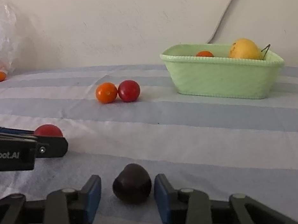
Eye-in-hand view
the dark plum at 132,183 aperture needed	1 inch
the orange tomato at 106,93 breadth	1 inch
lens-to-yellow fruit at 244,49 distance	13 inches
